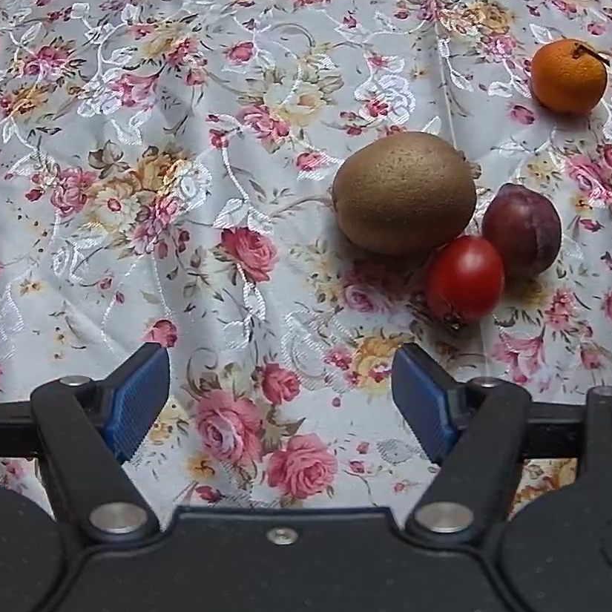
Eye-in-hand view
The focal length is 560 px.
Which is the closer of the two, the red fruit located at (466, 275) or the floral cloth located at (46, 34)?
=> red fruit
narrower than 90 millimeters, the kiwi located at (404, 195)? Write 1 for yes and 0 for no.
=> 1
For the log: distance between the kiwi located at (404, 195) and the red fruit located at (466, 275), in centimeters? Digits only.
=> 3.9
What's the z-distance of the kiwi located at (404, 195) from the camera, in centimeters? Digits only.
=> 20.6
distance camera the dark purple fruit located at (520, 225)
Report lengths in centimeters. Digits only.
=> 21.2
